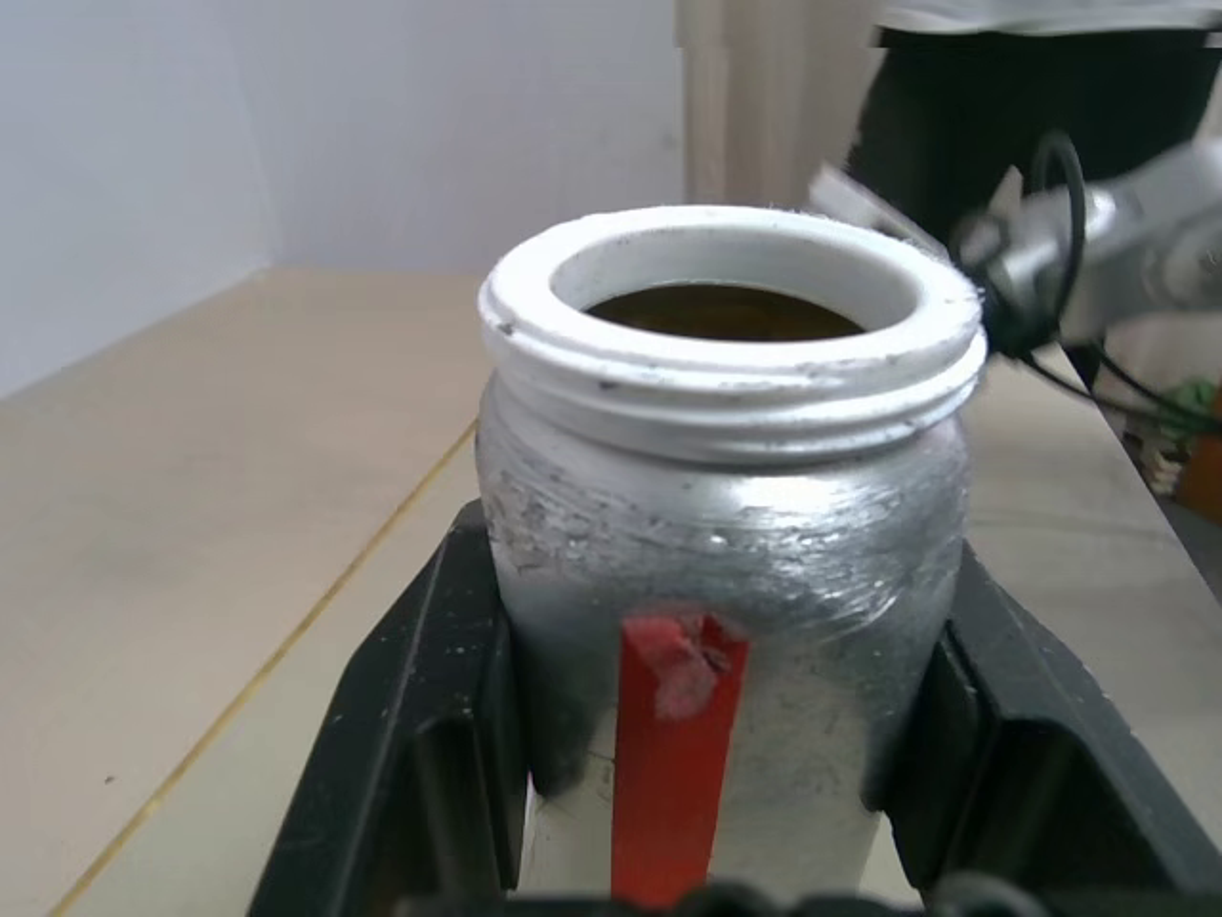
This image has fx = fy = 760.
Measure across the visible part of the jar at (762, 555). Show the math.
True span ≈ 3.9 cm
Opposite edges: (495, 552), (959, 558)
Apparent span = sqrt((959 - 495)^2 + (558 - 552)^2) = 464 px
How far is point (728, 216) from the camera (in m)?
0.071
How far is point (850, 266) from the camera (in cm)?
6.9
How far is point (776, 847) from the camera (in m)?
0.070
